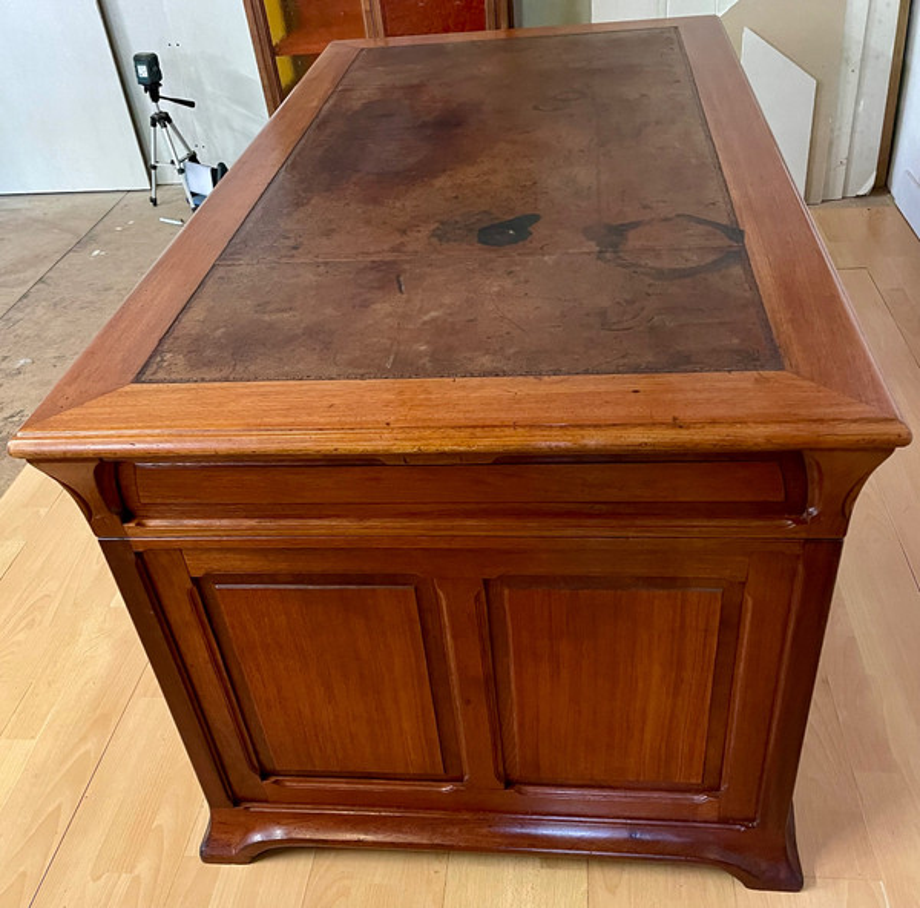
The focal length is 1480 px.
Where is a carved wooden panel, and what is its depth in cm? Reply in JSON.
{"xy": [611, 680], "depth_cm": 200.7}
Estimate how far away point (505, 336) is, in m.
1.884
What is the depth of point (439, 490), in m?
1.819
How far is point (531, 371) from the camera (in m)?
1.810
